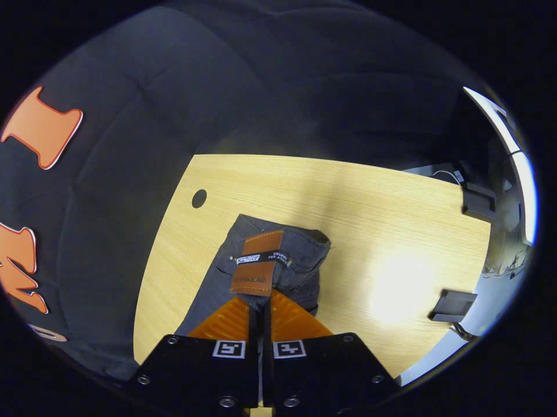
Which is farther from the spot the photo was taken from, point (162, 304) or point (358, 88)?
It would be point (358, 88).

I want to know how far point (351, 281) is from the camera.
24.6cm, roughly.

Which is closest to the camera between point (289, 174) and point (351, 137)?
Closer: point (289, 174)

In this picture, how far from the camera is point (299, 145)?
Looks like 84.0cm.

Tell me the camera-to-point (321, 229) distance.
29.9cm.

